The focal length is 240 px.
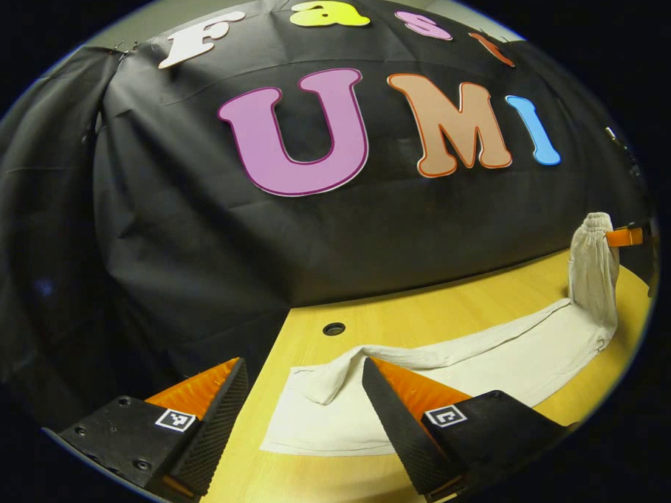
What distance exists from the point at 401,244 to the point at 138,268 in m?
0.659

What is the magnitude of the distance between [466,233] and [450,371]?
0.390m

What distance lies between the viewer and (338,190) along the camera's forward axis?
19.10 inches

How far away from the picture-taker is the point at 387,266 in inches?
22.36

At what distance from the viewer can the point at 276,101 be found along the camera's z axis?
0.396 meters

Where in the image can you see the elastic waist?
(597, 222)

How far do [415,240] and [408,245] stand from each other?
2.0 centimetres

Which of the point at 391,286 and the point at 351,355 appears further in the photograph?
the point at 391,286

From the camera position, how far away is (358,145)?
17.44 inches

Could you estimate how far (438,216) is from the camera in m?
0.520

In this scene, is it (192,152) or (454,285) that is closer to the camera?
(192,152)

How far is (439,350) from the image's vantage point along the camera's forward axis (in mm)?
356

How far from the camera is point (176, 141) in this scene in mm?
397

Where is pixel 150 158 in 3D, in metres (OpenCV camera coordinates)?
(-0.428, -0.264, 0.391)

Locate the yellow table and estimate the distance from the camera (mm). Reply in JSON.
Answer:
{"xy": [394, 321], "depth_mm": 500}

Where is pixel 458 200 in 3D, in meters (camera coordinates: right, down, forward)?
(0.302, -0.140, 0.508)

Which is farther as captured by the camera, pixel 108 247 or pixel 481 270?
pixel 481 270

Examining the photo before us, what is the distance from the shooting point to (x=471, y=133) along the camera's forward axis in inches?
17.59

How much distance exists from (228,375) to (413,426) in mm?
100
